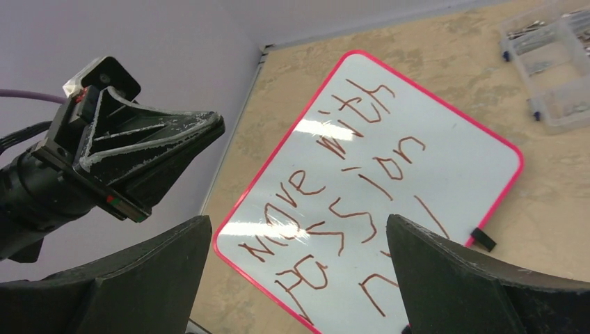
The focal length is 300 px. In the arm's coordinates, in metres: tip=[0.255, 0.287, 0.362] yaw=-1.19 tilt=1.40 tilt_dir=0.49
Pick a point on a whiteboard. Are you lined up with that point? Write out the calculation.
Whiteboard: pixel (382, 153)
Spot straight below the gripper: (444, 305)
Gap right in the image: about -0.013 m
Gap up in the image: about 0.175 m
Image right, in the arm's axes = (cos(yaw), sin(yaw)) = (cos(-1.19), sin(-1.19)) = (0.372, -0.928)
Image up, in the arm's axes = (-sin(yaw), cos(yaw)) = (0.928, 0.372)
Move = gap right * image right + gap up * image up = -0.013 * (0.372, -0.928) + 0.175 * (0.928, 0.372) = (0.158, 0.077) m
Goal = tip + move = (0.255, 0.287) + (0.158, 0.077) = (0.413, 0.364) m
Distance to move = sqrt(0.158^2 + 0.077^2) = 0.176 m
Lined up (within 0.02 m)? 0.176 >= 0.02, so no
